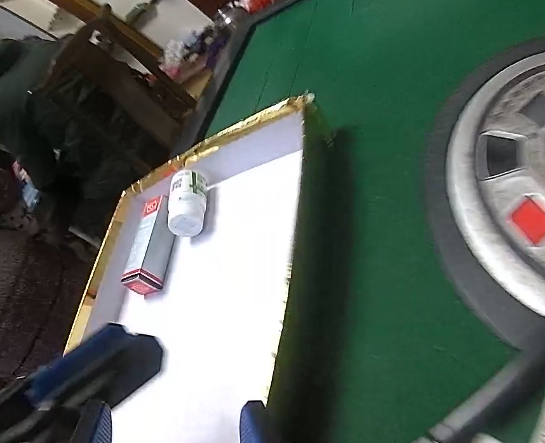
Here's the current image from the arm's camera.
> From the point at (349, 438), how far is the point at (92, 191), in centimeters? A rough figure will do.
128 centimeters
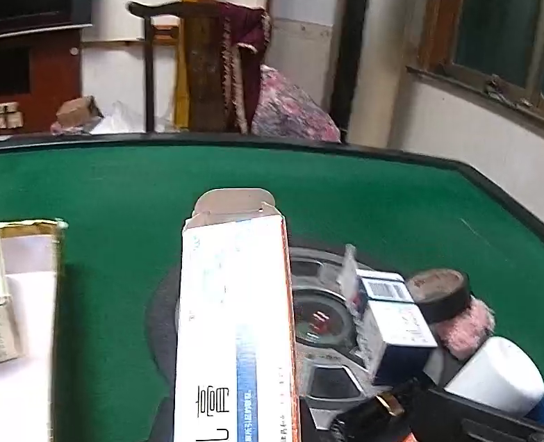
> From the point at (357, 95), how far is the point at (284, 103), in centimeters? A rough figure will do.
41 centimeters
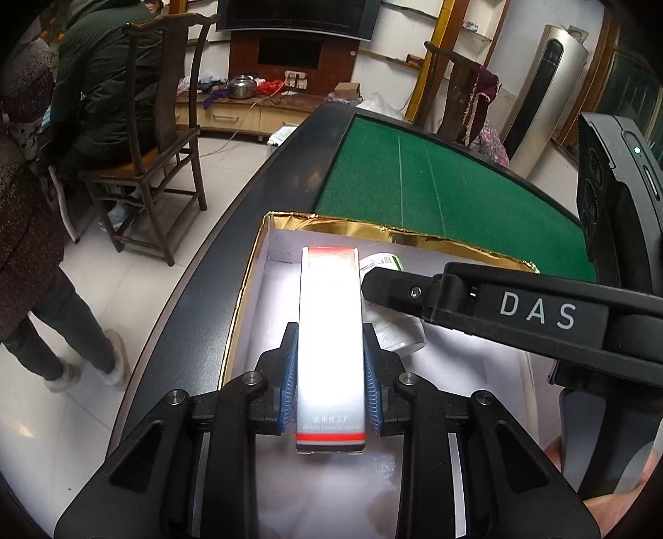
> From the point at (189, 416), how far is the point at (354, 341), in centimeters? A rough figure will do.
7 centimeters
